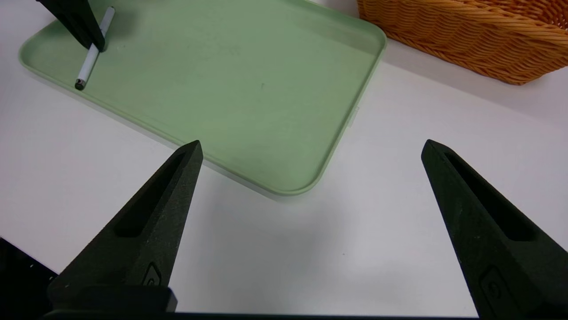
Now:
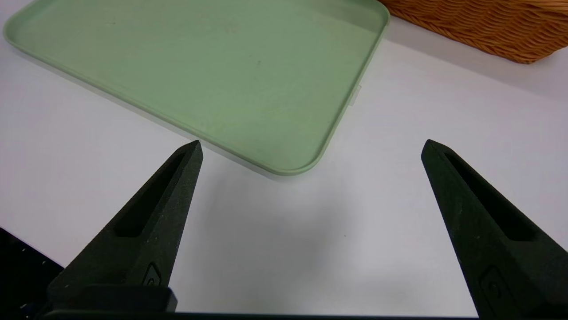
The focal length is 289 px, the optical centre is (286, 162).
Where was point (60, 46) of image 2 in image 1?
[71, 68]
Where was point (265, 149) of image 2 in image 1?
[266, 169]
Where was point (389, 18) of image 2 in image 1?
[386, 41]
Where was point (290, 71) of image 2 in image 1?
[291, 92]
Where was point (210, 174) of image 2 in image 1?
[213, 193]
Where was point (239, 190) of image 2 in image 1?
[241, 209]
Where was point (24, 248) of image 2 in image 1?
[33, 266]
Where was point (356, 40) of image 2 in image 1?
[354, 62]
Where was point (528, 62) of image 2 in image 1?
[519, 84]
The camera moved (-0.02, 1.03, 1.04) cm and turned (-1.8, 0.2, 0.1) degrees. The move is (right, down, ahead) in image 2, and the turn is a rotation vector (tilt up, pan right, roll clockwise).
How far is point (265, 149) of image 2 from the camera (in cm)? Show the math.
In image 1: (266, 169)
Lens distortion: small
Without the rotation = (266, 169) rotated by (1.8, -0.2, -0.1) degrees = (265, 160)
Disparity in y = 160 - 149 = 11 px
Pixels from centre = 160 - 162 = -2 px
Depth = (focal length * move down - pixels from centre * move ahead) / disparity = (289 * 1.03 - (-2) * 1.04) / 11 = (297.67 - (-2.08)) / 11 = 299.75 / 11 = 27.2 cm
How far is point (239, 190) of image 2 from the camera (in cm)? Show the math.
In image 1: (241, 209)
Lens distortion: small
Without the rotation = (241, 209) rotated by (1.8, -0.2, -0.1) degrees = (240, 200)
Disparity in y = 200 - 190 = 10 px
Pixels from centre = 200 - 162 = 38 px
Depth = (focal length * move down - pixels from centre * move ahead) / disparity = (289 * 1.03 - 38 * 1.04) / 10 = (297.67 - 39.52) / 10 = 258.15 / 10 = 25.8 cm
